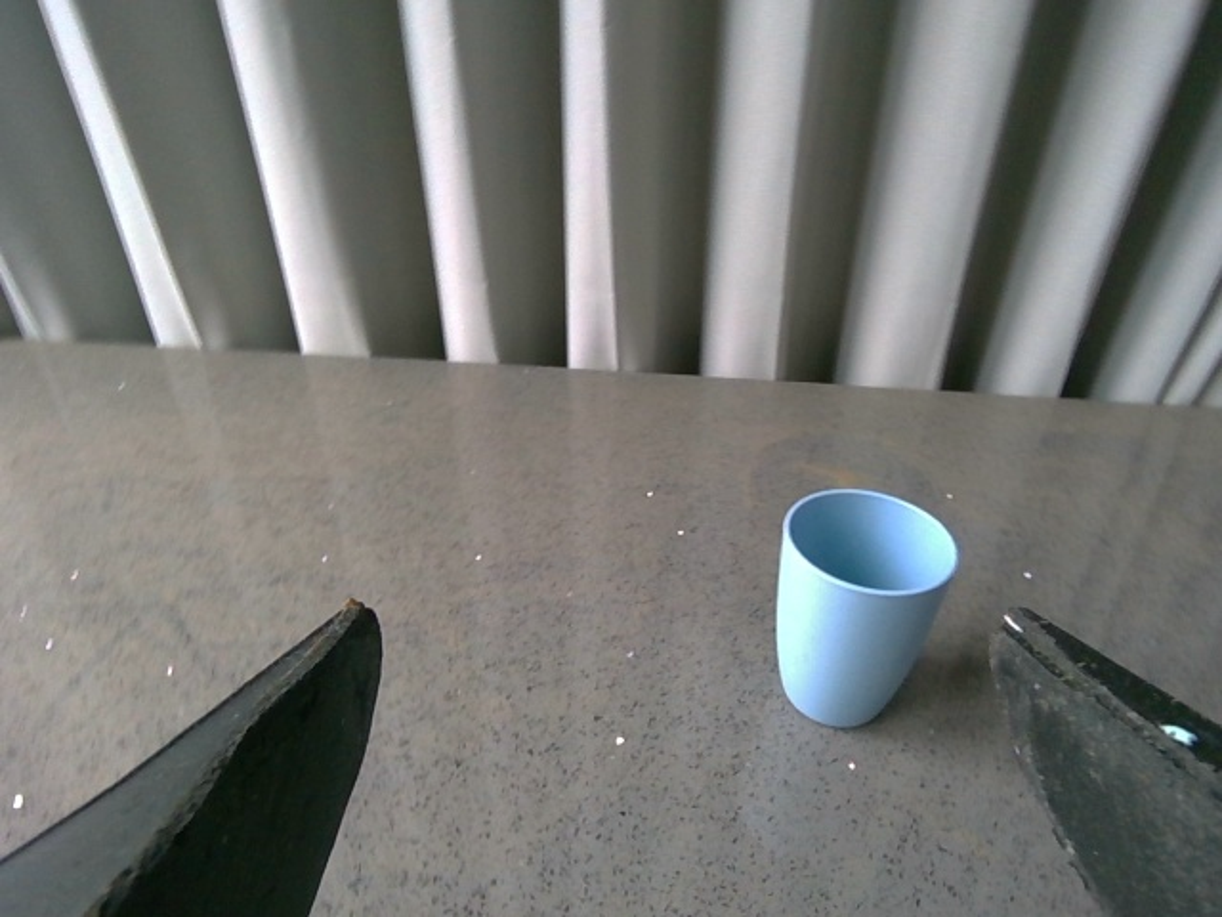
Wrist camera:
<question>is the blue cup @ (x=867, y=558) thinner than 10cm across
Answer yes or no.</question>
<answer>Yes</answer>
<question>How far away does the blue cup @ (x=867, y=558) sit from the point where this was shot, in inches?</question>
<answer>~15in</answer>
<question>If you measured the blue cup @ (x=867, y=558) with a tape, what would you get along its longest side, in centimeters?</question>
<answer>~12cm</answer>
